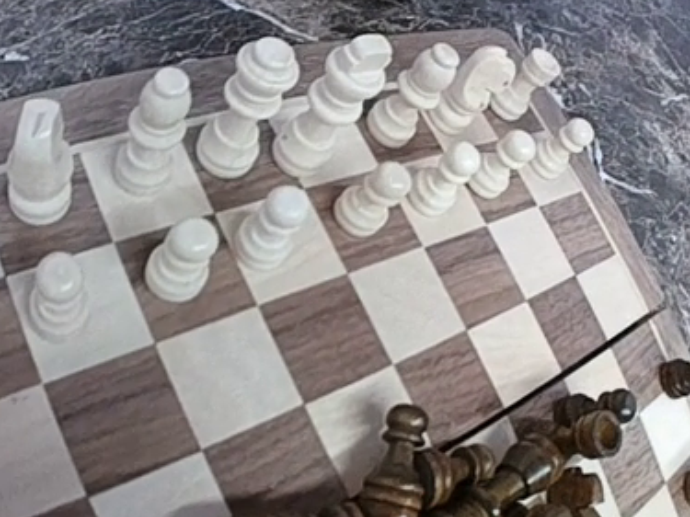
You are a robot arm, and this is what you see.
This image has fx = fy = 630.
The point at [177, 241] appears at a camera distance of 14.0 cm.
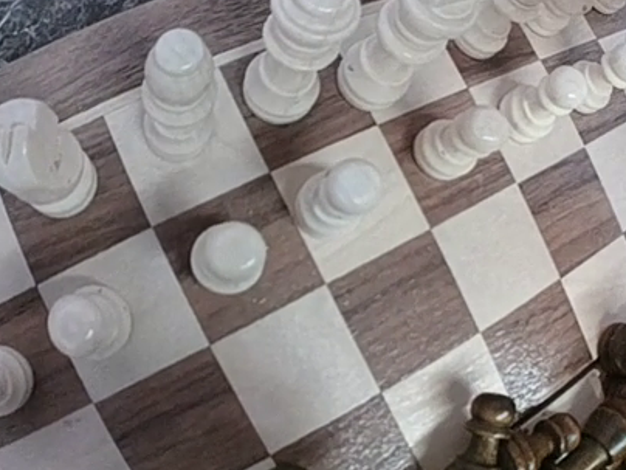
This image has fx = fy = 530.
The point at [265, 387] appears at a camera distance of 11.9 cm.
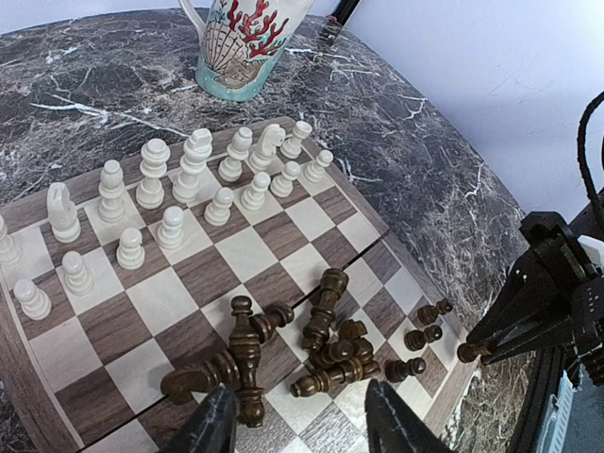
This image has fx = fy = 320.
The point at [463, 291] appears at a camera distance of 31.6 cm.
